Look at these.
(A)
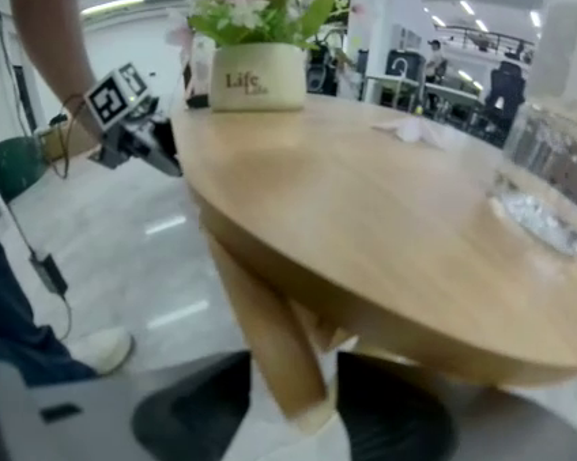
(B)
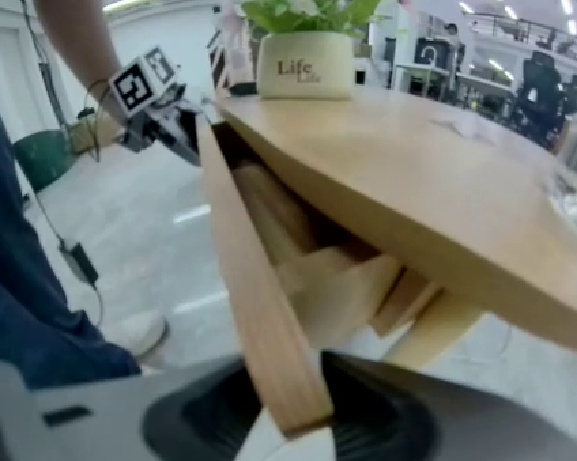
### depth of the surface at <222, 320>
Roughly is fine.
About 0.50 meters

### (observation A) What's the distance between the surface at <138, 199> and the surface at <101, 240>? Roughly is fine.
About 0.36 meters

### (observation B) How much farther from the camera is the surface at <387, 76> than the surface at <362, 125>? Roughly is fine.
About 2.85 meters

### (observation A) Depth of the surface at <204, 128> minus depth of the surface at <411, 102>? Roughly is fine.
About -2.60 meters

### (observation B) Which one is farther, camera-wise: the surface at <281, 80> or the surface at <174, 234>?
The surface at <174, 234>

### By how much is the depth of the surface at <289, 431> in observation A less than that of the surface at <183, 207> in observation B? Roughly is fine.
0.65 meters

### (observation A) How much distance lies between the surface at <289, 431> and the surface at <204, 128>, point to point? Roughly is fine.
About 0.51 meters

